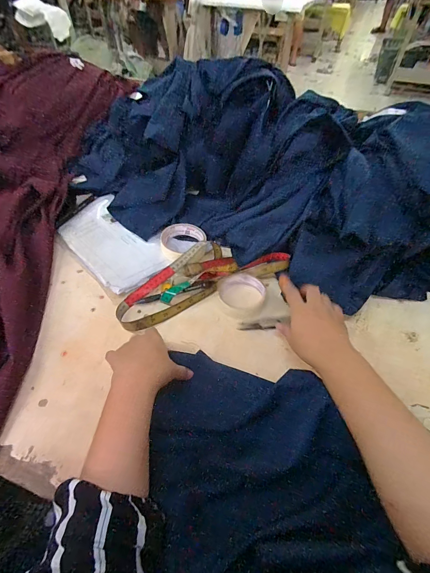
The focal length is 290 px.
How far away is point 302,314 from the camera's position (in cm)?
37.7

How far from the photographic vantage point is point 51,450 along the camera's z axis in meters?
0.35

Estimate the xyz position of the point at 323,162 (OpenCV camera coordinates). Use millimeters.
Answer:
(192, -212, 541)

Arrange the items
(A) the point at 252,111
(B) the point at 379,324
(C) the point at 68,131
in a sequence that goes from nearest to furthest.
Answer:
(B) the point at 379,324 → (A) the point at 252,111 → (C) the point at 68,131

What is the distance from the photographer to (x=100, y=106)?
953 mm

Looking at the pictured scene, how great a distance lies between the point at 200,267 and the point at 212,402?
243mm

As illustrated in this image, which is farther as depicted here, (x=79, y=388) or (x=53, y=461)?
(x=79, y=388)

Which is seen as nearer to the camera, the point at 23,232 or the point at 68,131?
the point at 23,232

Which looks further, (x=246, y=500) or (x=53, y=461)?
(x=53, y=461)

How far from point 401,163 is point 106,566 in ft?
2.29

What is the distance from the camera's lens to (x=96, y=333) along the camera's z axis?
18.45 inches

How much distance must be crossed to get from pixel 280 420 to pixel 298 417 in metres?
0.02

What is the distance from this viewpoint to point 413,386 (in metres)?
0.39

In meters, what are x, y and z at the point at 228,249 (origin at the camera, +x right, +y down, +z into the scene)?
(0.029, -0.067, 0.592)

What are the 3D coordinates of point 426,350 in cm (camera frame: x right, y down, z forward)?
(32.4, 10.1, 42.9)

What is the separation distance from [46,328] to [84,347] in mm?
78

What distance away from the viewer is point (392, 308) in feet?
1.59

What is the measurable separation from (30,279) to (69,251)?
98mm

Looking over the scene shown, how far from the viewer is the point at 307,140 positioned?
560mm

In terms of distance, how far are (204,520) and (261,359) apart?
20.9 centimetres

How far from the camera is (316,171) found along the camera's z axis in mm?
542

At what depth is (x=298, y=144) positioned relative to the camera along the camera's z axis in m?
0.57

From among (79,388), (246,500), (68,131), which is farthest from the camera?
(68,131)
